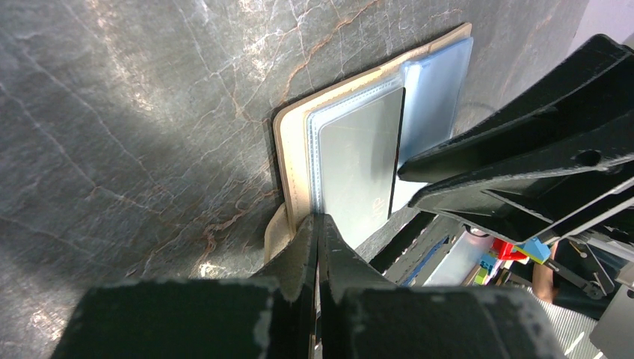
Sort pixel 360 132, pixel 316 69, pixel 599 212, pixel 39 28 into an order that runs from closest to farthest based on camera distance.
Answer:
1. pixel 39 28
2. pixel 316 69
3. pixel 360 132
4. pixel 599 212

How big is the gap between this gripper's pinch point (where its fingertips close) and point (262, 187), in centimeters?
3.8

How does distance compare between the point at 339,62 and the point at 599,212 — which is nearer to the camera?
the point at 339,62

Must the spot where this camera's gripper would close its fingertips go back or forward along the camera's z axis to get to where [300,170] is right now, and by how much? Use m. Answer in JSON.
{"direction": "back", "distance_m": 0.023}

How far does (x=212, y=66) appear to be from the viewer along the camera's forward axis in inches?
3.48

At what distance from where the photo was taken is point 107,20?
6.7 cm

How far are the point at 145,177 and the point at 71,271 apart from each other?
0.03 meters

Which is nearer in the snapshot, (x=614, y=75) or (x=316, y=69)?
(x=316, y=69)

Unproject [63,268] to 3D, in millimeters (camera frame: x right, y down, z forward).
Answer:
(-65, 22, 81)

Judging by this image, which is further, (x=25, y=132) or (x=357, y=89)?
(x=357, y=89)

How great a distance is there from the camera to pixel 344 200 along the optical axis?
0.16 meters

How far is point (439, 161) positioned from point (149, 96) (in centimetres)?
14.5

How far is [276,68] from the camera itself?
0.10 meters

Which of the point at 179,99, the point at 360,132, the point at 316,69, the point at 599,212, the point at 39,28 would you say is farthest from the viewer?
the point at 599,212

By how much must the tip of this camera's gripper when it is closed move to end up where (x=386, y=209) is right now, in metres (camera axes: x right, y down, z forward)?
(0.042, -0.001, 0.054)

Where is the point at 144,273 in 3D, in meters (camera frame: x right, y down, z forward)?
(-0.055, 0.028, 0.099)

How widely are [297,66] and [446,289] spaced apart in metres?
0.10

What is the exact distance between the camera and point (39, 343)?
0.08 meters

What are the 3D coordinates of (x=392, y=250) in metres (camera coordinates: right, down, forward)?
(0.059, 0.059, 0.276)

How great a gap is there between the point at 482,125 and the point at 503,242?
727mm

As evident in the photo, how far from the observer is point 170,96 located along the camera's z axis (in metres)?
0.08

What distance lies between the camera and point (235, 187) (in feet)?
0.37

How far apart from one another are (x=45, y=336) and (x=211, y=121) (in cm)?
7.1

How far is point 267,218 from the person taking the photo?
0.431 feet

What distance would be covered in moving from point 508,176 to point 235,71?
0.437 ft

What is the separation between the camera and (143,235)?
0.09m

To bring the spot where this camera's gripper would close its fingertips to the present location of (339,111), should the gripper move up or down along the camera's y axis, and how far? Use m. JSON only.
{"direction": "up", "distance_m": 0.046}
